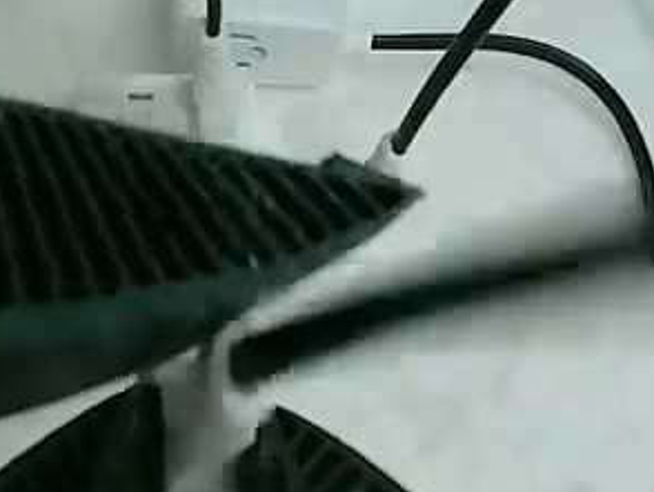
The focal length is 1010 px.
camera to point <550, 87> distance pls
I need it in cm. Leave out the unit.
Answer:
32.8
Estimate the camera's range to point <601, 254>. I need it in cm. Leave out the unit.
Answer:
30.3
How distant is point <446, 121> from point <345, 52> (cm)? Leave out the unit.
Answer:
3.8
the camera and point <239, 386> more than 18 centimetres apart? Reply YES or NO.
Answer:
NO
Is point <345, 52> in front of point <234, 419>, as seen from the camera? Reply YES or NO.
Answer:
NO
